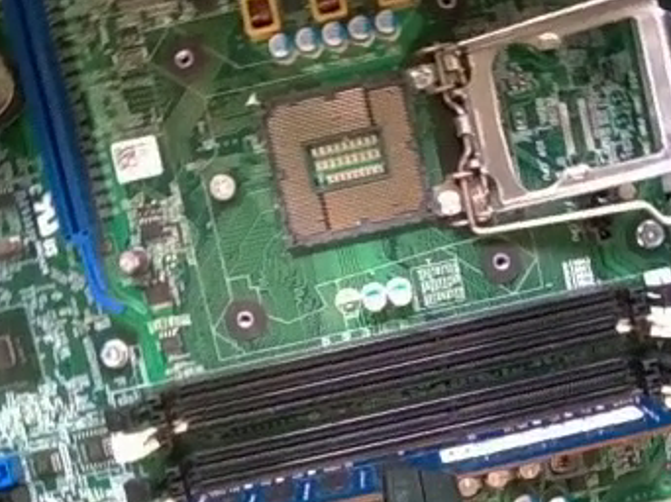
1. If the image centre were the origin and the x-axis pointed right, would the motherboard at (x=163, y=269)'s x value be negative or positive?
negative
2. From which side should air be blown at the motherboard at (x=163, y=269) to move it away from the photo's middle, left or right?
right
